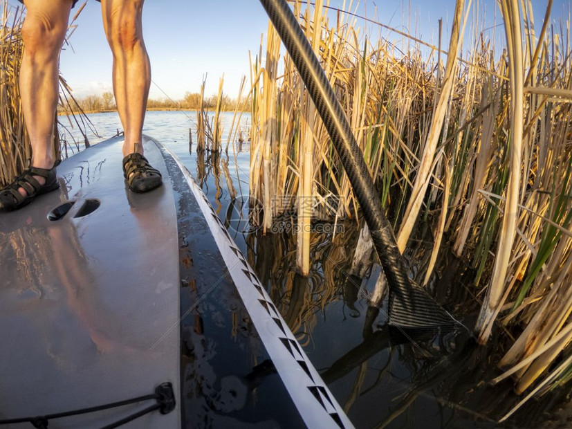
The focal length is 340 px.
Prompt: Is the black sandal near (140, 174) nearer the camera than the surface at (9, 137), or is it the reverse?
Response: the black sandal near (140, 174)

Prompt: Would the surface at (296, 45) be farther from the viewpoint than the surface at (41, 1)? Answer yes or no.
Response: no

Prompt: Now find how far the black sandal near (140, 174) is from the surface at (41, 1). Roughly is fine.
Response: 27 inches

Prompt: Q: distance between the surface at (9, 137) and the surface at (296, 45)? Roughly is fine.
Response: 59 inches

